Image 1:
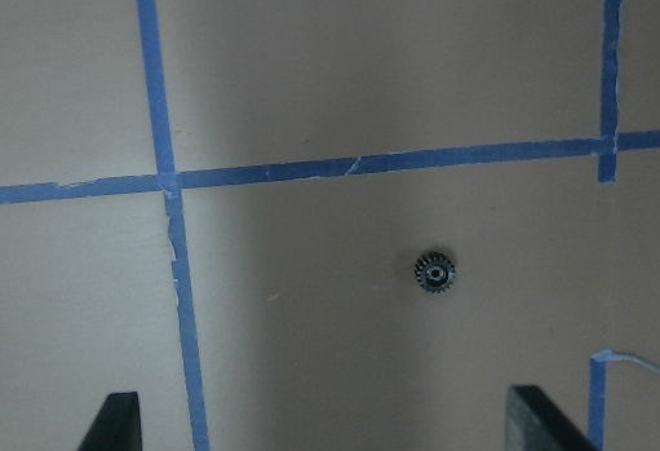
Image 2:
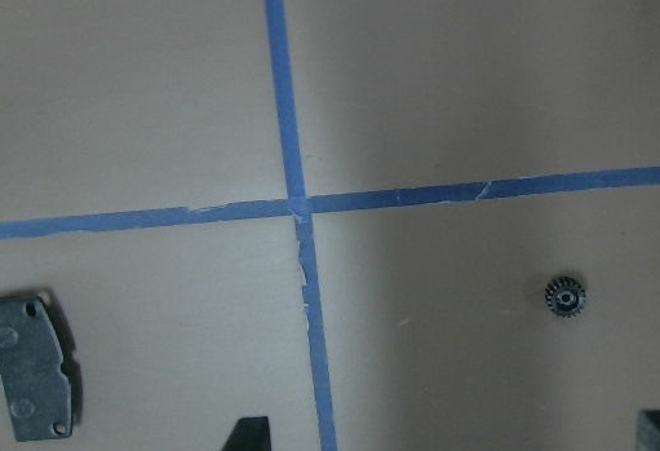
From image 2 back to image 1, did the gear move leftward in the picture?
yes

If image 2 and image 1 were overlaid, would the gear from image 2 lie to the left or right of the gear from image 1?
right

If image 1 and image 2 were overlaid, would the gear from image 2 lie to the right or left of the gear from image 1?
right

